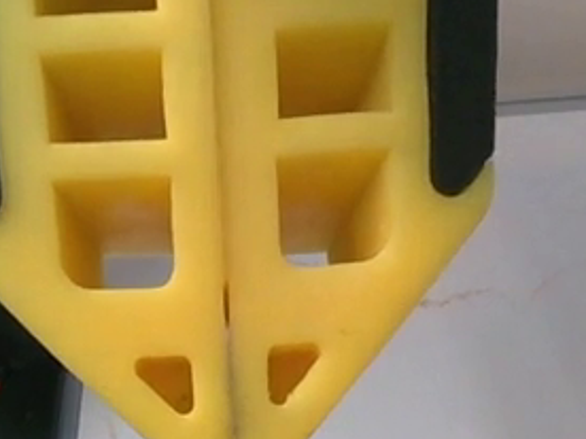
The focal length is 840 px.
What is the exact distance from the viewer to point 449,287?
496mm

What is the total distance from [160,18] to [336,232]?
1.22 inches

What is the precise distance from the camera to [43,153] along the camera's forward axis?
0.071 meters

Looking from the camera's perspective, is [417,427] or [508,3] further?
[508,3]

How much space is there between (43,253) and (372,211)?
0.031 meters

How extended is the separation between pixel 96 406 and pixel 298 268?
1.233 feet

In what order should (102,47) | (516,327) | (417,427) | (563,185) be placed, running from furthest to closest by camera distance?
(563,185), (516,327), (417,427), (102,47)

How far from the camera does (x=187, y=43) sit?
0.234ft

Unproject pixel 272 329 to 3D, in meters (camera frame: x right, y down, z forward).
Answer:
(-0.002, 0.010, 0.076)

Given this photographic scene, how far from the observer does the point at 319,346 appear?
0.251 ft

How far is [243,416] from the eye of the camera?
0.076 meters

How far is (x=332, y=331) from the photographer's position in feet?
0.251

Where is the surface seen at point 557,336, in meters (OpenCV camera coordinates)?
(0.145, 0.064, 0.462)

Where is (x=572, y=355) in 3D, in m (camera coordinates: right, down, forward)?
(0.149, 0.073, 0.450)

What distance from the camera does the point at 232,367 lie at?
7.6 centimetres

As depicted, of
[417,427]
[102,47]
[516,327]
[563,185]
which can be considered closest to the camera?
[102,47]

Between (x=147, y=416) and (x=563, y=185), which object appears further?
(x=563, y=185)

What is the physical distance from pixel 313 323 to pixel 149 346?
1.5 cm

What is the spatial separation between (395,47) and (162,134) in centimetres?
2.4

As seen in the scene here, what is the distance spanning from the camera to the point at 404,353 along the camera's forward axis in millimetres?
453

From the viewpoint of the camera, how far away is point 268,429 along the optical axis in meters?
0.077

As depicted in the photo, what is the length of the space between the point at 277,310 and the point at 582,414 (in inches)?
15.04

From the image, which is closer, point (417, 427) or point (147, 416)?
point (147, 416)
